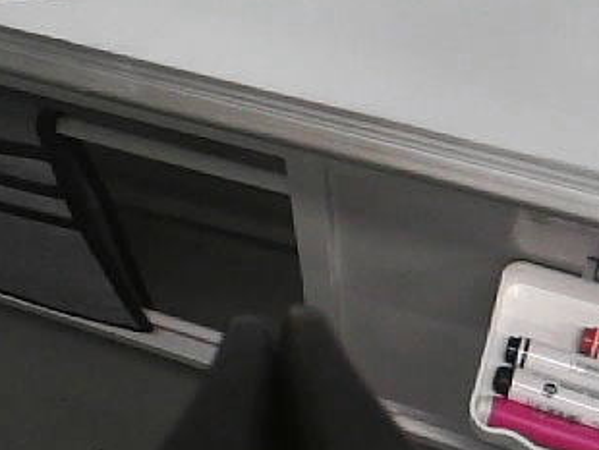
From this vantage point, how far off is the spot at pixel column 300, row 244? About 51.9 centimeters
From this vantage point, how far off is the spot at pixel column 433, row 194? About 35.6 centimeters
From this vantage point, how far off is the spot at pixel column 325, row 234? About 50.0 centimeters
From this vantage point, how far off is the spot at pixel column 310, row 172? About 44.8 centimeters
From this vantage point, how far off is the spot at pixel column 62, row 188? About 55.6 centimeters
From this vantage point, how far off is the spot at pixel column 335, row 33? About 34.2 centimeters
